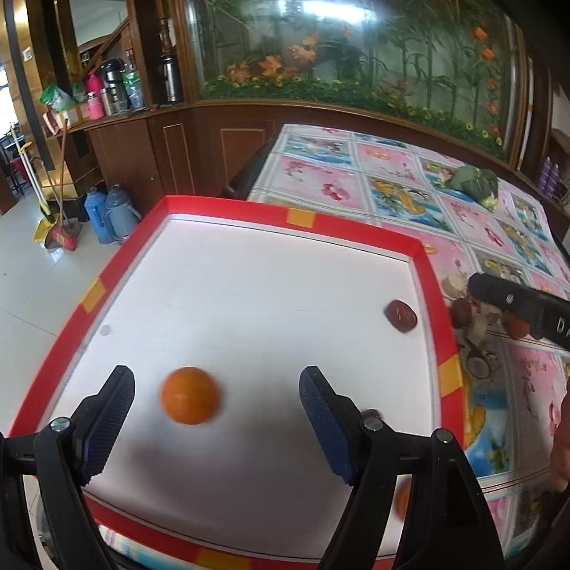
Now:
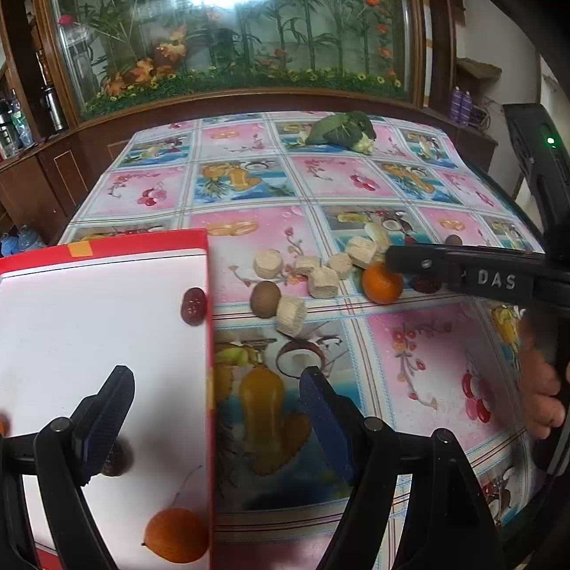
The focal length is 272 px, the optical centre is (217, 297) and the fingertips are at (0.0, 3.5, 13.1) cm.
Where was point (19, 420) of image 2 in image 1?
[234, 388]
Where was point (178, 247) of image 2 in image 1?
[393, 249]
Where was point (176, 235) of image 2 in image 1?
[396, 237]
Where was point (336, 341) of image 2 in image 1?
[494, 357]
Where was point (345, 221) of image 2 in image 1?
[489, 266]
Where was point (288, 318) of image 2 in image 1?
[482, 331]
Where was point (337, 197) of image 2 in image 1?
[481, 244]
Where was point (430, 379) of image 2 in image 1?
[535, 399]
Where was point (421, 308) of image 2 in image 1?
[533, 348]
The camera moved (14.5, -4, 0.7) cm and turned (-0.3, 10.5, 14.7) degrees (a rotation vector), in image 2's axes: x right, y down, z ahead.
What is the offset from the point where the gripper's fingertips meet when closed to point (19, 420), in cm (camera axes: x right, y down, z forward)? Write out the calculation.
Match in image 1: (234, 388)
Lens distortion: too large to triangulate
Depth by eye ≈ 15.0 cm
Right of the camera ≈ -15.1 cm
Down from the camera ≈ 9.4 cm
From the fingertips = (right, down, depth) − fingertips = (-15.1, 9.4, 15.0) − (0.0, 3.5, 13.1) = (-15.1, 5.9, 1.9) cm
Between the fingers? no
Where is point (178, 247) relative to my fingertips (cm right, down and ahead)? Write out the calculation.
Match in image 1: (393, 249)
Lens distortion: too large to triangulate
Depth by eye ≈ 23.8 cm
Right of the camera ≈ -3.5 cm
Down from the camera ≈ -4.5 cm
From the fingertips = (right, down, depth) − fingertips = (-3.5, -4.5, 23.8) − (0.0, 3.5, 13.1) = (-3.5, -8.0, 10.7) cm
Between the fingers? no
